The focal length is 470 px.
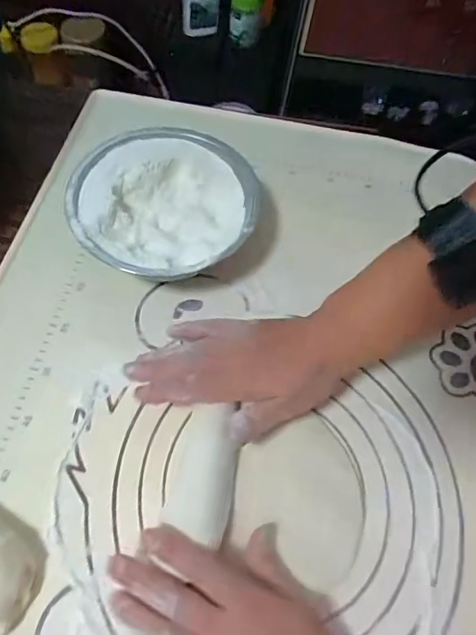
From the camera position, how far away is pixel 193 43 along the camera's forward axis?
78.2cm

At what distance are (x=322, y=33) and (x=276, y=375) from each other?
0.405 metres

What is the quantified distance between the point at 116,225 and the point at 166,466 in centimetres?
21.4

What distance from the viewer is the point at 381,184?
20.88 inches

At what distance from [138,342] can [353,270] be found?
216 mm

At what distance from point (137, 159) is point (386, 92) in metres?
0.318

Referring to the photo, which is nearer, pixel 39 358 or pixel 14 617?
pixel 14 617

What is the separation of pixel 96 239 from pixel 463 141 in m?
0.462

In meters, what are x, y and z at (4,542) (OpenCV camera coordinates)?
(-0.157, 0.151, 0.305)

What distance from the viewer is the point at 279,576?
31.6 centimetres

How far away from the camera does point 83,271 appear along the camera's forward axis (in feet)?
1.431

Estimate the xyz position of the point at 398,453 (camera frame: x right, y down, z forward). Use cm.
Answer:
(12.7, 10.9, 39.0)

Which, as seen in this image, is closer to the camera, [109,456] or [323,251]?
[109,456]

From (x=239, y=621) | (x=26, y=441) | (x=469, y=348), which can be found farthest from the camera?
(x=469, y=348)

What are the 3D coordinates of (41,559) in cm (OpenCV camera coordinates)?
(-13.9, 17.1, 32.2)

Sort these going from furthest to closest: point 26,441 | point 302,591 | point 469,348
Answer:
1. point 469,348
2. point 26,441
3. point 302,591

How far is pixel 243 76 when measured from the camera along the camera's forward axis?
86.1 cm

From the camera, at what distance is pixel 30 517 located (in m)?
0.336

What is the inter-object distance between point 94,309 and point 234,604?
261 millimetres

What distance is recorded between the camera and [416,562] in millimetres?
350

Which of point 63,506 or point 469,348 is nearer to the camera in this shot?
point 63,506

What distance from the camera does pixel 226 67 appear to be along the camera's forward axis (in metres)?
0.839

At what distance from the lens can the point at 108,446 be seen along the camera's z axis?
1.209ft
